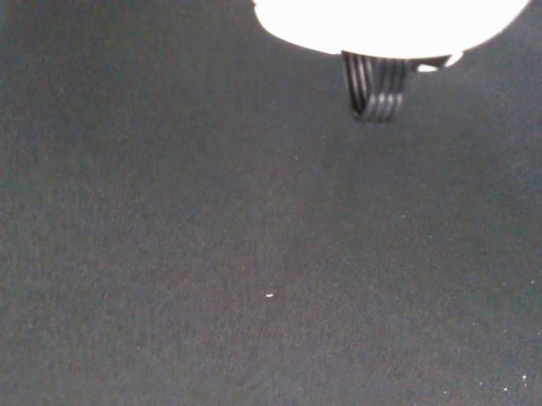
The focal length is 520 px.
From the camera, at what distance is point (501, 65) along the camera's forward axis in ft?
0.734

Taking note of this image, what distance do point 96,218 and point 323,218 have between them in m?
0.105

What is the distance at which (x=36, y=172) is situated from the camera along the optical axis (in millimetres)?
240

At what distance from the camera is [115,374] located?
24.5 centimetres

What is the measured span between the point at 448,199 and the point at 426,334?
2.44 inches

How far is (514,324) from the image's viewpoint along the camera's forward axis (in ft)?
0.763

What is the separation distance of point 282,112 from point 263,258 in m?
0.067

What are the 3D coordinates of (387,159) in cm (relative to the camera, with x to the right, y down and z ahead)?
(5.1, -2.0, 23.0)

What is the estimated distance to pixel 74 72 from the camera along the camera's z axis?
23.5 cm

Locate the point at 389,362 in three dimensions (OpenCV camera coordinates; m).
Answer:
(0.053, 0.072, 0.237)

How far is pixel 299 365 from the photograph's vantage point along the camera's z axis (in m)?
0.239

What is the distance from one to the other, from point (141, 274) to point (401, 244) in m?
0.120

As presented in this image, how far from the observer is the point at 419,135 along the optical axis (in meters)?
0.228

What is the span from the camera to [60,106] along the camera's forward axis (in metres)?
0.237

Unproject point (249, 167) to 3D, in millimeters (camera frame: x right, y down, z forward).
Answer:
(-11, -17, 234)

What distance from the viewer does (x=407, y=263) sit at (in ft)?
0.765

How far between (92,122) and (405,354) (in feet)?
0.580

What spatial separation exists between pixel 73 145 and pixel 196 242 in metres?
0.071
